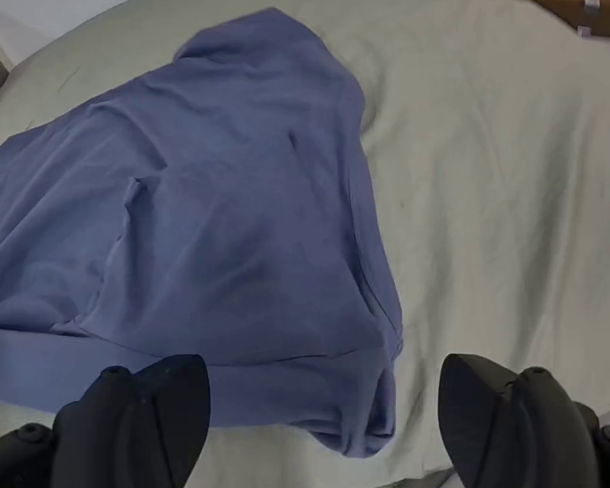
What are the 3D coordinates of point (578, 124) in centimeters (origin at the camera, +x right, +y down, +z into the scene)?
(27.9, -11.7, 25.2)

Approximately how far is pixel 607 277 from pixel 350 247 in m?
0.200

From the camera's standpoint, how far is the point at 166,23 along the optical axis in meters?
0.542

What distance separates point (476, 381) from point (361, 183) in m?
0.188

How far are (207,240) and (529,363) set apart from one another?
0.768 ft

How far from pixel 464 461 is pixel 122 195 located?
320 mm

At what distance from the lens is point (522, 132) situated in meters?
0.258

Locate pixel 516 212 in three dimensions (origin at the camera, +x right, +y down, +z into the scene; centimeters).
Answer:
(16.2, -2.2, 22.4)

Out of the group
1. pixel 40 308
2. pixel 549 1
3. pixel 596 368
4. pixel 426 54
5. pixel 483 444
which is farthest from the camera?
pixel 549 1

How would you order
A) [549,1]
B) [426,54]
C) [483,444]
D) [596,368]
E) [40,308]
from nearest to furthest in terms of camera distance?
[483,444] → [596,368] → [40,308] → [426,54] → [549,1]

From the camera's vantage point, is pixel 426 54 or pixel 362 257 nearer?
pixel 362 257

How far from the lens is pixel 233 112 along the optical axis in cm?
31.3

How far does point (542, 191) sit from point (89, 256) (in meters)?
0.397

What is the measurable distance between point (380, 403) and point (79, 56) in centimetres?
88.1

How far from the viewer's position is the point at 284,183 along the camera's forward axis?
25.9cm

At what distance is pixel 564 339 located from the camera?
0.173m

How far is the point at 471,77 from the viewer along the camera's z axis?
305 mm

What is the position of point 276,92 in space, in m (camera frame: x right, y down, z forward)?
(-0.030, -0.153, 0.318)

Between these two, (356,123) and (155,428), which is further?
(356,123)

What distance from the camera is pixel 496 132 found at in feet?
0.864

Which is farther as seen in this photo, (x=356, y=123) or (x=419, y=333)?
(x=356, y=123)

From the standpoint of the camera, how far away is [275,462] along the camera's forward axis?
18.1 cm

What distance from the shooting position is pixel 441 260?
21.9 centimetres
